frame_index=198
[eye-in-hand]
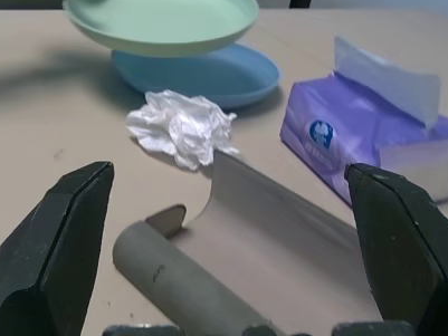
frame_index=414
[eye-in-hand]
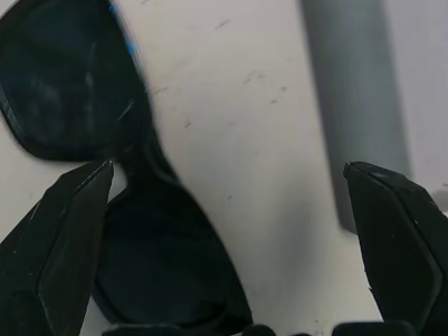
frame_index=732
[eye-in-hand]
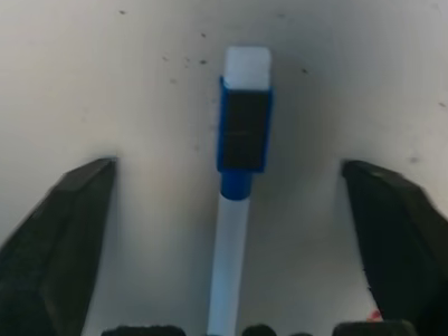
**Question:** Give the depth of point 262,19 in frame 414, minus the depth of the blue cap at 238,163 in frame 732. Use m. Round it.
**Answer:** 0.06 meters

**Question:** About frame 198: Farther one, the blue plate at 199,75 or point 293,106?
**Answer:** the blue plate at 199,75

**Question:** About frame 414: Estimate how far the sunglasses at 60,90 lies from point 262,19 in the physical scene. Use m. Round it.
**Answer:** ~0.09 meters

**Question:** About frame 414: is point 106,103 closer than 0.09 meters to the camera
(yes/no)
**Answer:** no

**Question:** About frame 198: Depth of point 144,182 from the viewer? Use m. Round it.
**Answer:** ~0.33 meters

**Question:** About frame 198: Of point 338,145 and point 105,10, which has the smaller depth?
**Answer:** point 338,145

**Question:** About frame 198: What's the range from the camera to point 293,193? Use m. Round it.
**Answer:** ~0.25 meters

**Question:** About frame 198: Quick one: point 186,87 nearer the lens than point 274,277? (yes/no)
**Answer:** no

